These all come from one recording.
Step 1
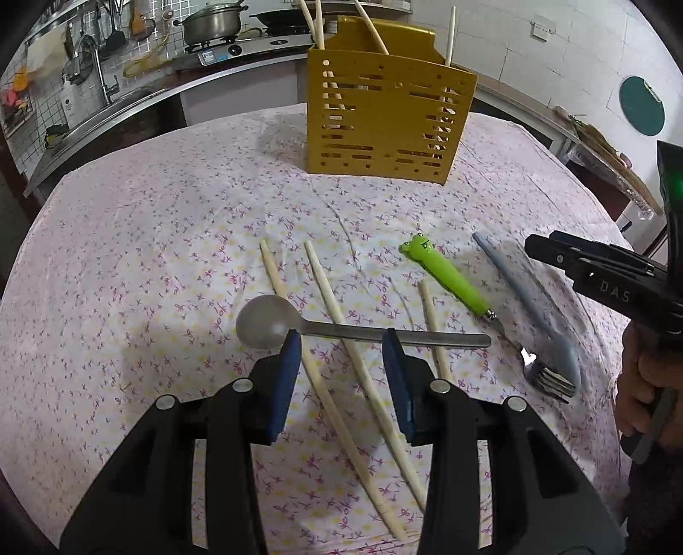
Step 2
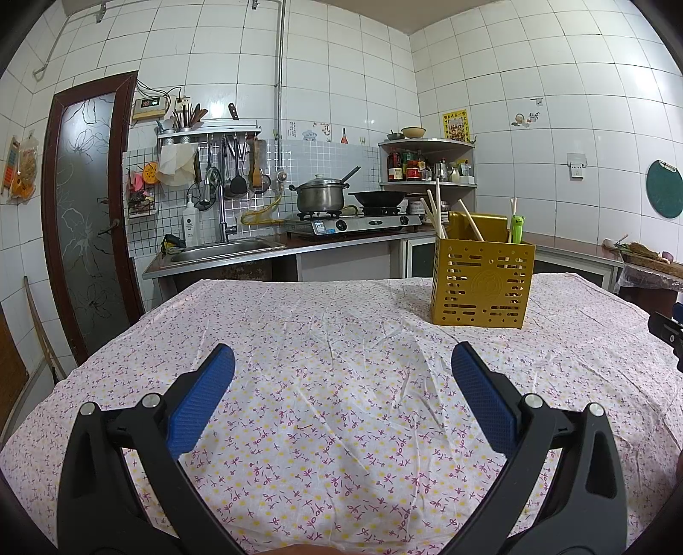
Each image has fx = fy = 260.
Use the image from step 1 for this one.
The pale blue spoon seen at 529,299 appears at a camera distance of 183mm.
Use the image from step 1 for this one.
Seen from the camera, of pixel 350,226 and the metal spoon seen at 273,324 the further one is pixel 350,226.
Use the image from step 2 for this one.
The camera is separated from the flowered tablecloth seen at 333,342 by 340mm.
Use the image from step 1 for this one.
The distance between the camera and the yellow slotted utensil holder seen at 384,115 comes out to 206mm.
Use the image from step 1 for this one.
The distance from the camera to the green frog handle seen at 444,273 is 184mm.
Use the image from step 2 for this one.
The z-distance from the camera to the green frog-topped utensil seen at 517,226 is 364mm.
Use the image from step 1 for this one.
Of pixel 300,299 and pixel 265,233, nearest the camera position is pixel 300,299.
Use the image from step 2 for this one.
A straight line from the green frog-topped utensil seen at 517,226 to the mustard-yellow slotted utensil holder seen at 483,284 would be 129mm long.
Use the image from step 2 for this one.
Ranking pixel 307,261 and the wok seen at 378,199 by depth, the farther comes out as the wok seen at 378,199.
